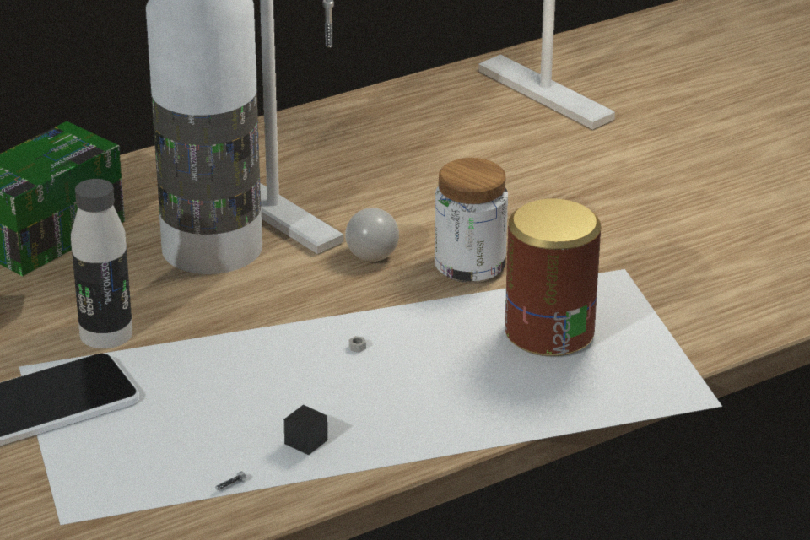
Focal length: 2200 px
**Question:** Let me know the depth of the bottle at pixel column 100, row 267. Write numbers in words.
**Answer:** Six feet.

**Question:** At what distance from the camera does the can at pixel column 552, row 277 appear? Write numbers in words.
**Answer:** Six feet.

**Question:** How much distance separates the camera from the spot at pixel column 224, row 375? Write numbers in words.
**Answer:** Six feet.

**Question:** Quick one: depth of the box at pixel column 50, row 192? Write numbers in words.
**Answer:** Six feet.

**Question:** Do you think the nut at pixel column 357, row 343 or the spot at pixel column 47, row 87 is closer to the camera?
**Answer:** The nut at pixel column 357, row 343.

